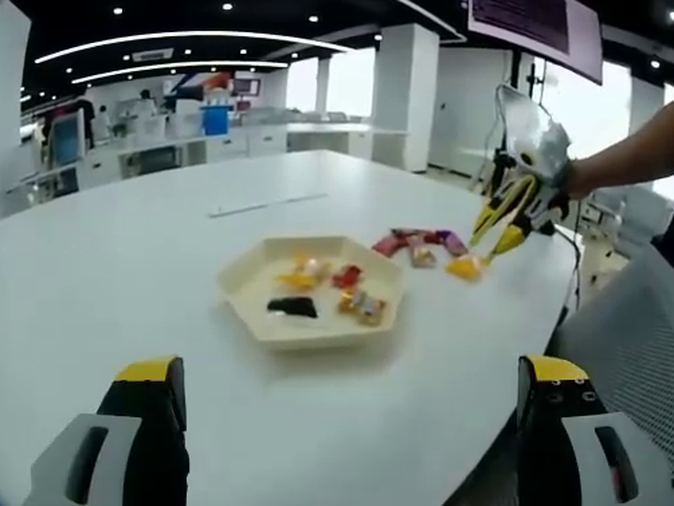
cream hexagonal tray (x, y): column 254, row 310
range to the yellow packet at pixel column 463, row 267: 39.2 cm.
